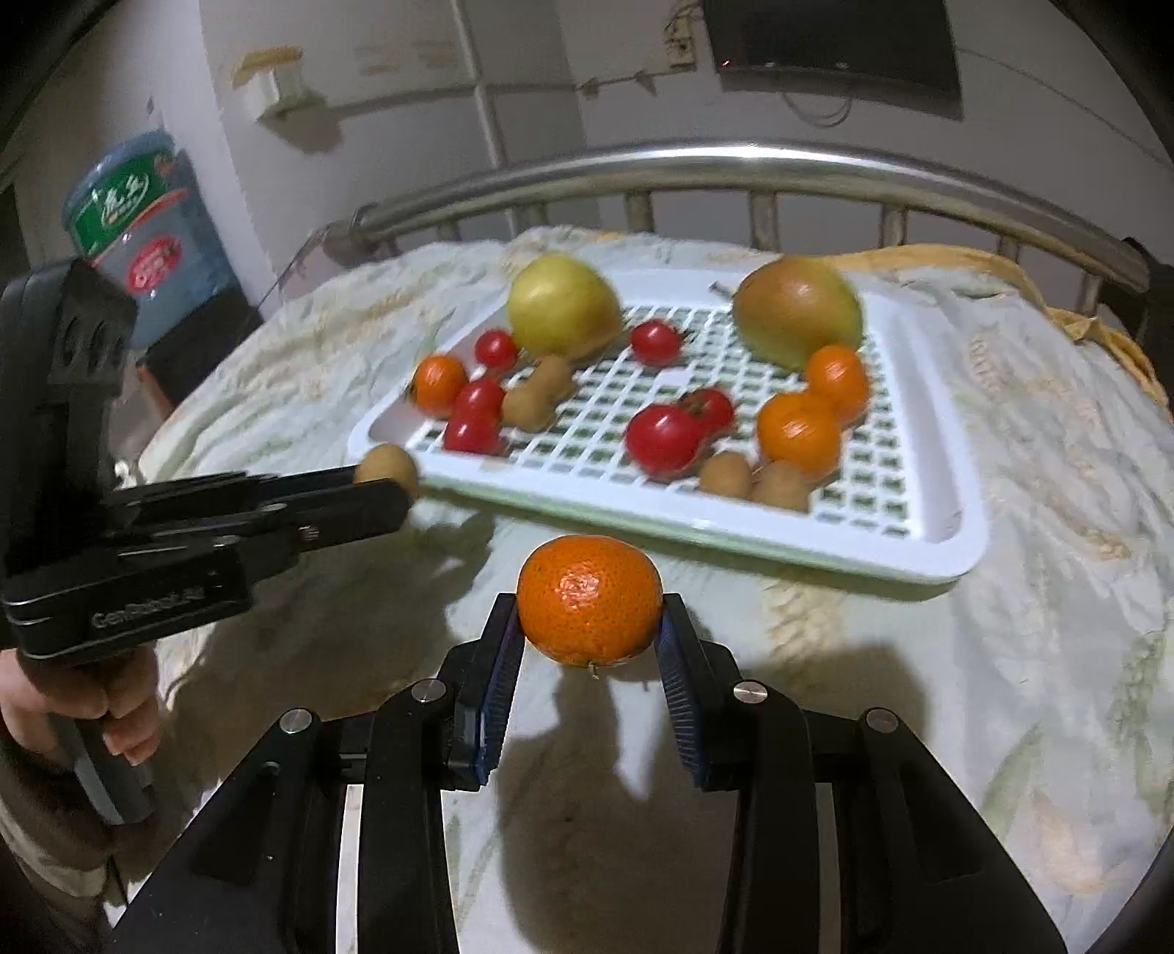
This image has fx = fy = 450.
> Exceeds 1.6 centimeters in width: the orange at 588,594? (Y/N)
Y
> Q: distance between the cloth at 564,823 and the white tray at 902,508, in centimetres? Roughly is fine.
about 18 centimeters
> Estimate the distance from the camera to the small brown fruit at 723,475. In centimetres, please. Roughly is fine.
about 17 centimeters
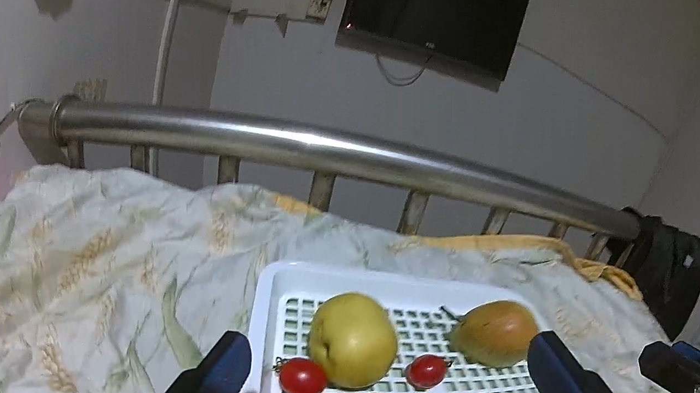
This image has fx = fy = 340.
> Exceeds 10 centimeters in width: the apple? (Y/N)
N
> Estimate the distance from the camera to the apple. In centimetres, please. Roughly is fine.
about 22 centimeters
